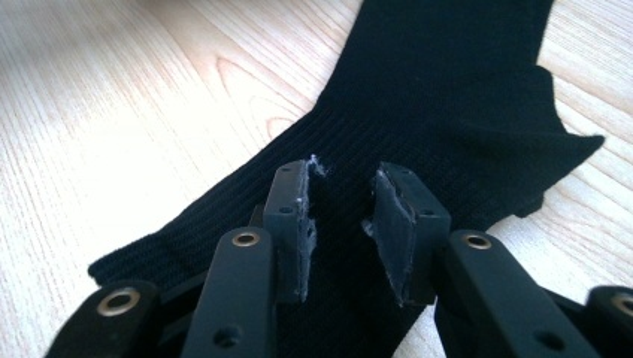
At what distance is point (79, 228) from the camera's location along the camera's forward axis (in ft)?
0.382

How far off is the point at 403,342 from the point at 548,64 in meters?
0.138

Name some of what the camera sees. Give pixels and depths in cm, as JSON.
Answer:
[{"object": "ribbed fabric", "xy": [439, 90], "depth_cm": 13.3}]

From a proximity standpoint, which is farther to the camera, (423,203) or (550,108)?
(550,108)

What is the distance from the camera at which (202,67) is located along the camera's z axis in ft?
0.498

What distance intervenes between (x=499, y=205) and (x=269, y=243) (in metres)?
0.075

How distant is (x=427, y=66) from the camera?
0.142 meters

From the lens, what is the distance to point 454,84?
0.134 m

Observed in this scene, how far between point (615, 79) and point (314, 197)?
144mm

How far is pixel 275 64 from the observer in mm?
151

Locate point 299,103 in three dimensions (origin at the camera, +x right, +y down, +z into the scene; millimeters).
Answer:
(-7, -33, 140)

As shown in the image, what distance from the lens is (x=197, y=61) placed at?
0.154 metres

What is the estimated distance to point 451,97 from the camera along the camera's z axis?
0.130m

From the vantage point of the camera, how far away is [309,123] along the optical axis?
0.123m

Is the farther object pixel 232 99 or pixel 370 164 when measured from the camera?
pixel 232 99

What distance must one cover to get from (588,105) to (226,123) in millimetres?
152

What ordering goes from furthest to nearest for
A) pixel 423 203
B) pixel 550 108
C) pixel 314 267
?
pixel 550 108
pixel 314 267
pixel 423 203

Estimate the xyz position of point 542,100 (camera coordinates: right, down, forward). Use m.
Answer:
(0.089, -0.031, 0.126)
